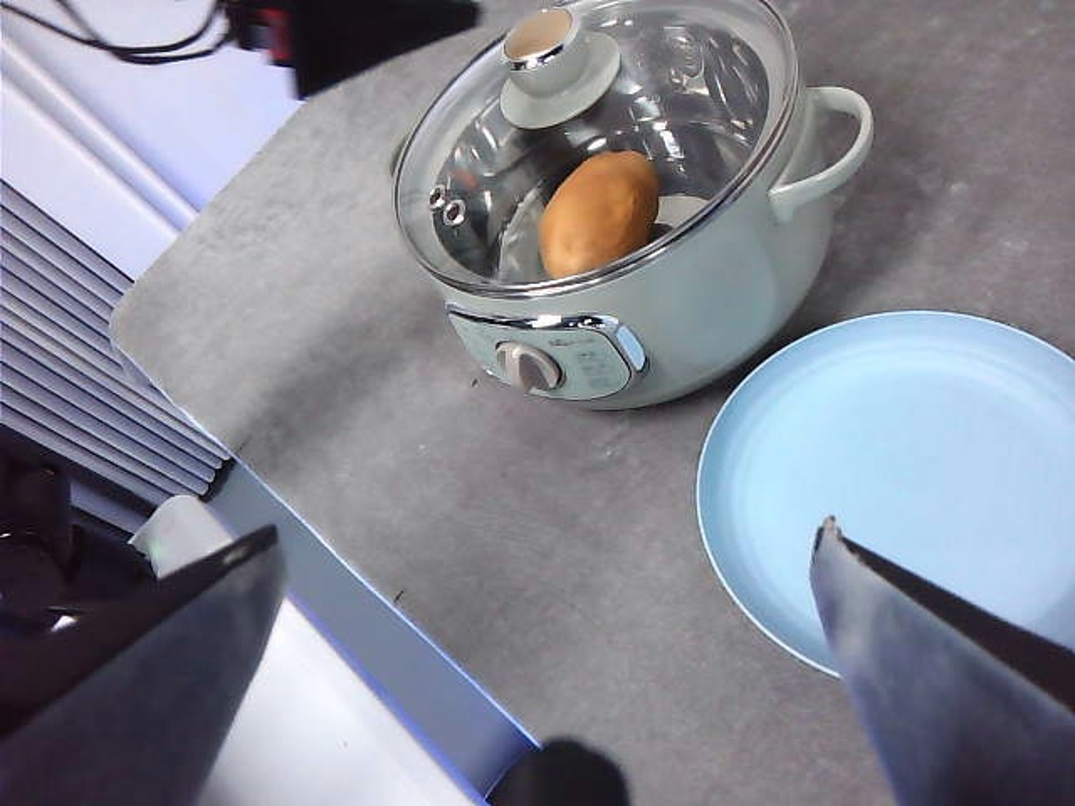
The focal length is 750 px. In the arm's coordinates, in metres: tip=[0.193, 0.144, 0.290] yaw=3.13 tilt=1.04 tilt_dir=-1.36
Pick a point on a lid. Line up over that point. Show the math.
Lid: at (681, 83)
Where the gripper would land: (760, 802)
Offset right in the picture ≈ 0.024 m, after correcting for the viewing angle (in raw pixels, the point is left of the landing spot)
Offset up in the picture ≈ 0.389 m
Picture right, in the arm's axes = (cos(yaw), sin(yaw)) = (cos(3.13), sin(3.13)) = (-1.000, 0.012)
Picture up, in the arm's axes = (-sin(yaw), cos(yaw)) = (-0.012, -1.000)
Move = offset right * picture right + offset up * picture up = 0.024 * (-1.000, 0.012) + 0.389 * (-0.012, -1.000) = (-0.029, -0.389) m
Target = tip + move = (0.193, 0.144) + (-0.029, -0.389) = (0.164, -0.245) m
Distance to move = sqrt((-0.029)^2 + (-0.389)^2) = 0.390 m
Already lined up (within 0.02 m)? 0.390 >= 0.02, so no
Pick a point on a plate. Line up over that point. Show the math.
Plate: at (919, 427)
Where the gripper would land: (760, 802)
Offset right in the picture ≈ 0.111 m
Offset up in the picture ≈ 0.169 m
Picture right, in the arm's axes = (cos(yaw), sin(yaw)) = (cos(3.13), sin(3.13)) = (-1.000, 0.012)
Picture up, in the arm's axes = (-sin(yaw), cos(yaw)) = (-0.012, -1.000)
Move = offset right * picture right + offset up * picture up = 0.111 * (-1.000, 0.012) + 0.169 * (-0.012, -1.000) = (-0.113, -0.168) m
Target = tip + move = (0.193, 0.144) + (-0.113, -0.168) = (0.080, -0.024) m
Distance to move = sqrt((-0.113)^2 + (-0.168)^2) = 0.202 m
Already lined up (within 0.02 m)? 0.202 >= 0.02, so no
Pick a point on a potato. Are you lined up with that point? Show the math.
Potato: at (598, 217)
Where the gripper would land: (760, 802)
Offset right in the picture ≈ -0.034 m
Offset up in the picture ≈ 0.289 m
Picture right, in the arm's axes = (cos(yaw), sin(yaw)) = (cos(3.13), sin(3.13)) = (-1.000, 0.012)
Picture up, in the arm's axes = (-sin(yaw), cos(yaw)) = (-0.012, -1.000)
Move = offset right * picture right + offset up * picture up = -0.034 * (-1.000, 0.012) + 0.289 * (-0.012, -1.000) = (0.031, -0.289) m
Target = tip + move = (0.193, 0.144) + (0.031, -0.289) = (0.224, -0.145) m
Distance to move = sqrt(0.031^2 + (-0.289)^2) = 0.291 m
Lined up (within 0.02 m)? 0.291 >= 0.02, so no
